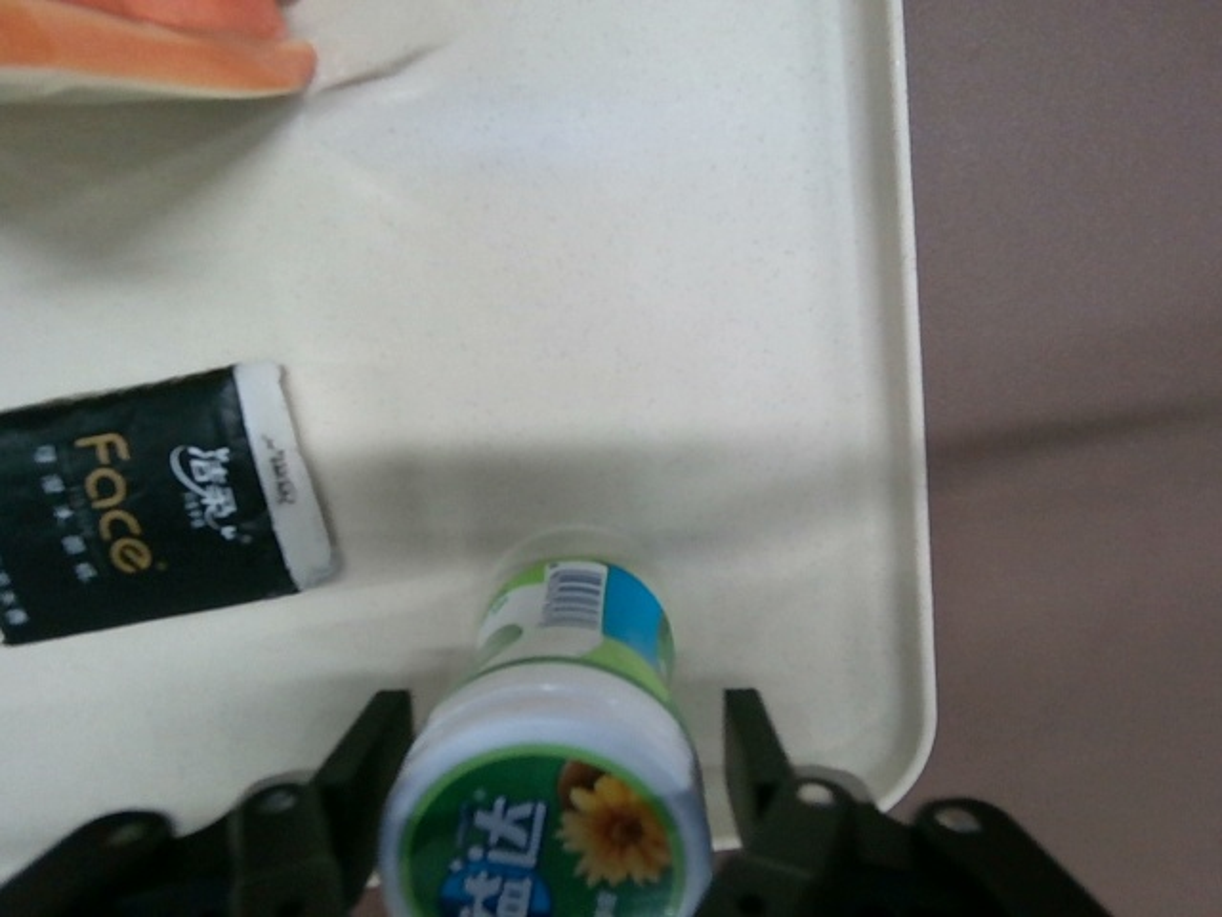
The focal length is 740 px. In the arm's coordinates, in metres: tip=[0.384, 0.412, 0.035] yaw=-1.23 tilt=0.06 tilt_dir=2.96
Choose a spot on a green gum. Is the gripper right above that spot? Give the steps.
Green gum: pixel (573, 621)
Where the gripper would land: (573, 712)
Gap right in the picture ~ 0.001 m
Gap up in the picture ~ 0.021 m
Picture right, in the arm's axes = (cos(yaw), sin(yaw)) = (cos(-1.23), sin(-1.23)) = (0.334, -0.942)
Picture up, in the arm's axes = (-sin(yaw), cos(yaw)) = (0.942, 0.334)
Move = gap right * picture right + gap up * picture up = 0.001 * (0.334, -0.942) + 0.021 * (0.942, 0.334) = (0.020, 0.006) m
New position = tip + move = (0.384, 0.412) + (0.020, 0.006) = (0.404, 0.418) m
Distance to move = sqrt(0.020**2 + 0.006**2) = 0.021 m
Lined up (within 0.02 m)? 0.021 >= 0.02, so no
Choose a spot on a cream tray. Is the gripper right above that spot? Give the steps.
Cream tray: pixel (669, 287)
Where the gripper would land: (573, 712)
Gap right in the picture ~ 0.022 m
Gap up in the picture ~ 0.089 m
Picture right, in the arm's axes = (cos(yaw), sin(yaw)) = (cos(-1.23), sin(-1.23)) = (0.334, -0.942)
Picture up, in the arm's axes = (-sin(yaw), cos(yaw)) = (0.942, 0.334)
Move = gap right * picture right + gap up * picture up = 0.022 * (0.334, -0.942) + 0.089 * (0.942, 0.334) = (0.091, 0.009) m
New position = tip + move = (0.384, 0.412) + (0.091, 0.009) = (0.475, 0.421) m
Distance to move = sqrt(0.091**2 + 0.009**2) = 0.091 m
Lined up (within 0.02 m)? 0.091 >= 0.02, so no
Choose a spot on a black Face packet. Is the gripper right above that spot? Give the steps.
Black Face packet: pixel (132, 505)
Where the gripper would land: (573, 712)
Gap right in the picture ~ -0.096 m
Gap up in the picture ~ 0.044 m
Picture right, in the arm's axes = (cos(yaw), sin(yaw)) = (cos(-1.23), sin(-1.23)) = (0.334, -0.942)
Picture up, in the arm's axes = (-sin(yaw), cos(yaw)) = (0.942, 0.334)
Move = gap right * picture right + gap up * picture up = -0.096 * (0.334, -0.942) + 0.044 * (0.942, 0.334) = (0.009, 0.105) m
New position = tip + move = (0.384, 0.412) + (0.009, 0.105) = (0.393, 0.517) m
Distance to move = sqrt(0.009**2 + 0.105**2) = 0.105 m
Lined up (within 0.02 m)? 0.105 >= 0.02, so no
